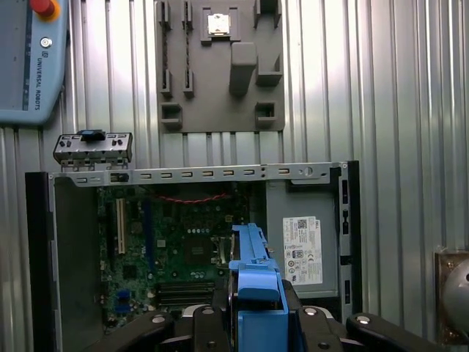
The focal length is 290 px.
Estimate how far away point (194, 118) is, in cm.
47.0
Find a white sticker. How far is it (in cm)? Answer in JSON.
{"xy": [302, 250], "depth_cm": 32.8}
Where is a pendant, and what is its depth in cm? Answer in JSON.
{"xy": [29, 73], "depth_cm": 43.8}
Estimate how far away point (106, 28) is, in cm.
47.2
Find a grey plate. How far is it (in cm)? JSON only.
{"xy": [220, 96], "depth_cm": 47.1}
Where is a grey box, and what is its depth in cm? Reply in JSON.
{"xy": [308, 199], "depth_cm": 32.6}
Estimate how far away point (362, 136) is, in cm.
48.7
